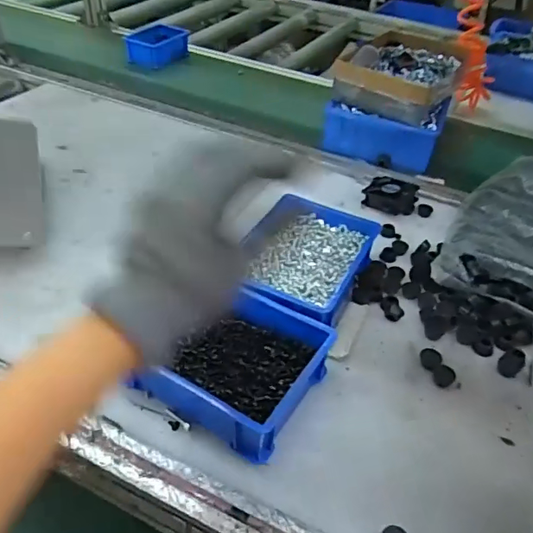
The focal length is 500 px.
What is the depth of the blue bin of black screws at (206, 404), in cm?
52.6
